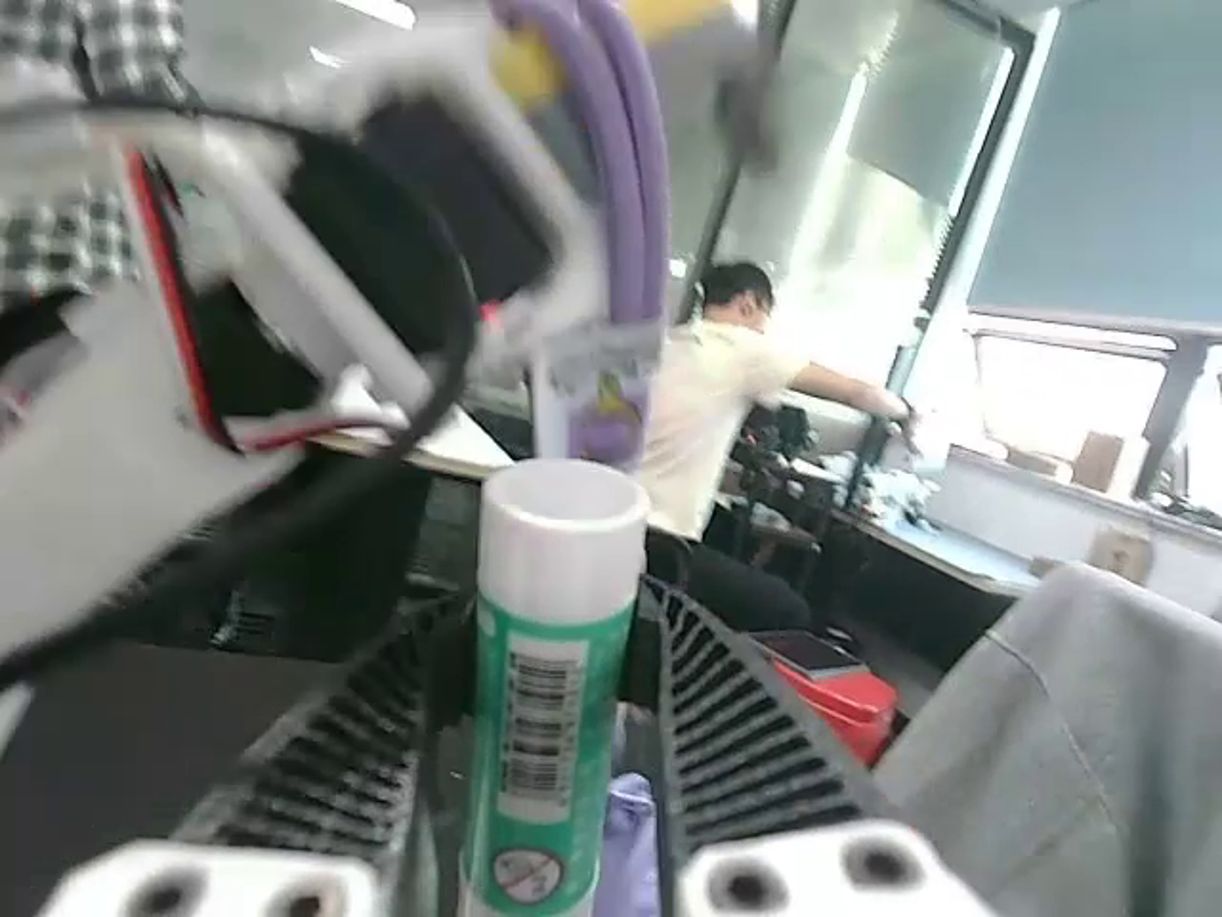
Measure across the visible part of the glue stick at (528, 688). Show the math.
True size ≈ 1.9 cm
Edge pixels: (476, 685), (615, 693)
Size in pixels = √((615 - 476)² + (693 - 685)²) = 139 px
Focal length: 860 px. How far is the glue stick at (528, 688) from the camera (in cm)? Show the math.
Distance = focal length × true size / size in pixels = 860 × 1.9 / 139 = 11.8 cm
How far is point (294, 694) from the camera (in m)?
0.584
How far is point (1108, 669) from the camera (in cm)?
59.5
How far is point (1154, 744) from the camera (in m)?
0.562
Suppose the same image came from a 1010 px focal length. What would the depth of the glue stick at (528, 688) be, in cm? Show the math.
Distance = focal length × true size / size in pixels = 1010 × 1.9 / 139 = 13.8 cm
